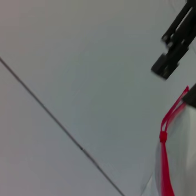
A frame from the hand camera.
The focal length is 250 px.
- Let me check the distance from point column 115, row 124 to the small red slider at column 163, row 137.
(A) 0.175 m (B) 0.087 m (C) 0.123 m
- C
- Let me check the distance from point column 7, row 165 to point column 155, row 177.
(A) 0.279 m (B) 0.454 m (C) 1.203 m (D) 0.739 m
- A
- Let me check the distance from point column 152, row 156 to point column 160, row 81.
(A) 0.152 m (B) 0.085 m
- A
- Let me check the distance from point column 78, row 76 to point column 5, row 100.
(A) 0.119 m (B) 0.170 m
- A
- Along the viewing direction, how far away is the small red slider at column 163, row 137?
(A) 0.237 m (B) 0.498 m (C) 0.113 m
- B
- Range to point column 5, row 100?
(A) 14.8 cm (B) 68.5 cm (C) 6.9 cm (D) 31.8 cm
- D
